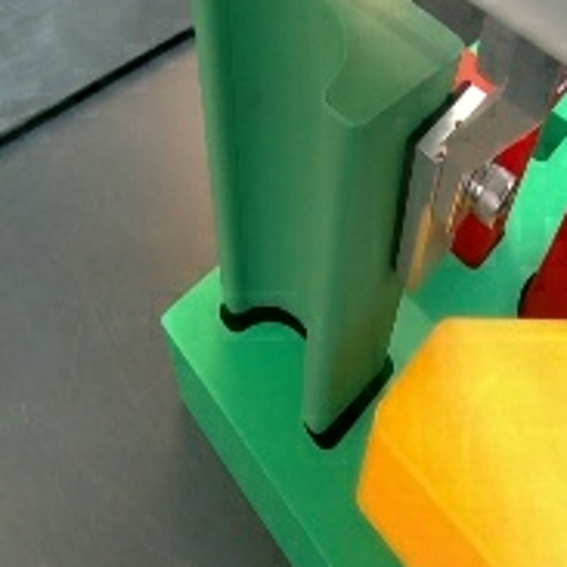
Depth-wise, of the spot at pixel (277, 4) and the spot at pixel (128, 444), the nearer is the spot at pixel (277, 4).
Depth-wise, of the spot at pixel (416, 537) and the spot at pixel (565, 168), the nearer is the spot at pixel (416, 537).
Depth-wise, of the spot at pixel (543, 233) and the spot at pixel (484, 497), the nearer is the spot at pixel (484, 497).
